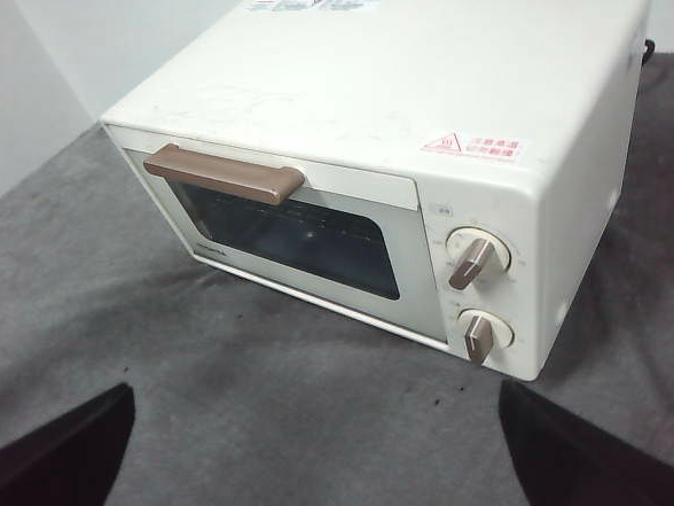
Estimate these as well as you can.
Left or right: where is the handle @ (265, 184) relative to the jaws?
left
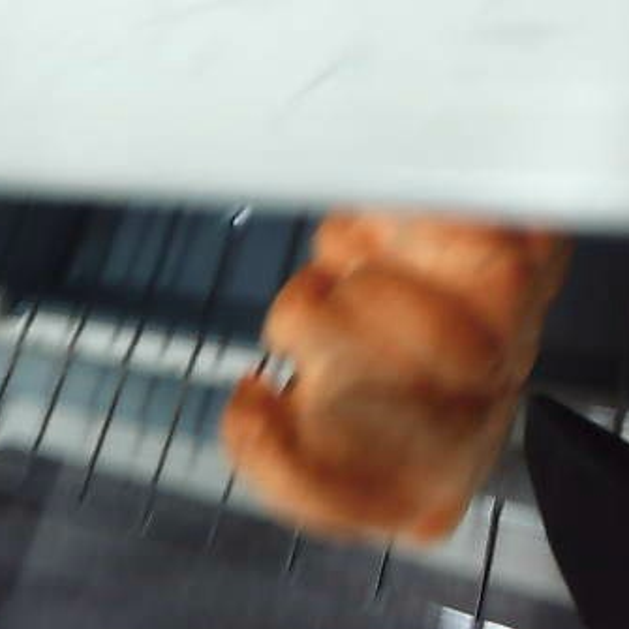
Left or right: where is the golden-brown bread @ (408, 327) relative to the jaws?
right
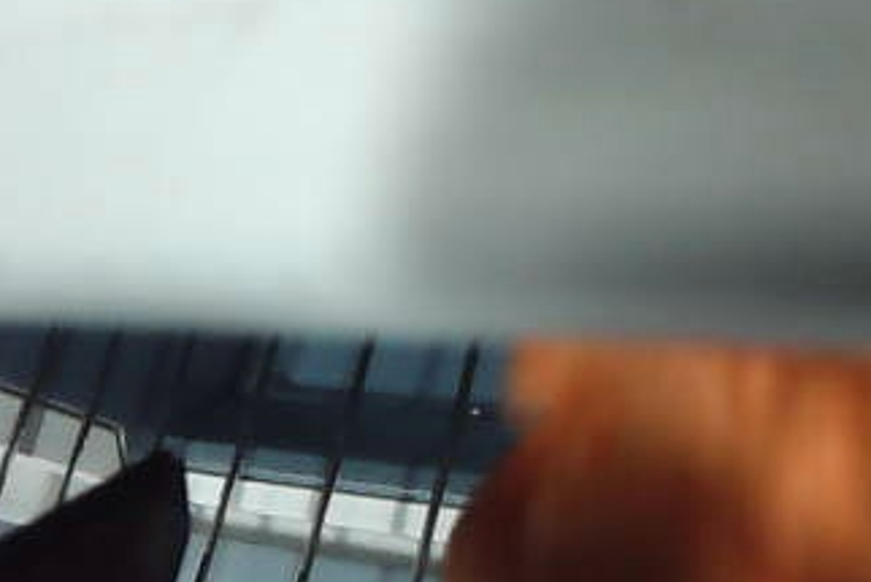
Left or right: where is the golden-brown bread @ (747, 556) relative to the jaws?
right
